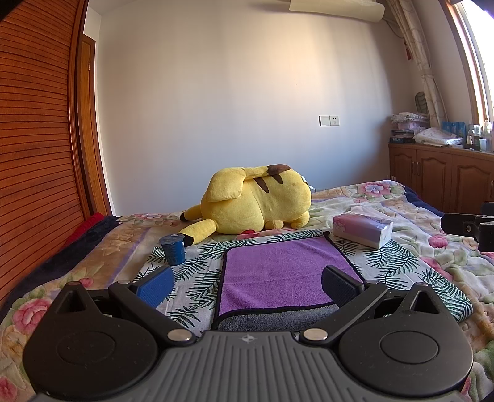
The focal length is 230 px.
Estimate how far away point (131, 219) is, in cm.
91.4
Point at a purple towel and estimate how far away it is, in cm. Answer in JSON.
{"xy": [270, 275], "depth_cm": 46.1}
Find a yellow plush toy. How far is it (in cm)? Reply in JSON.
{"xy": [240, 200], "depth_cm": 72.8}
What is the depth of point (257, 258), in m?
0.54
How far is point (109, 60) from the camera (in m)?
1.37
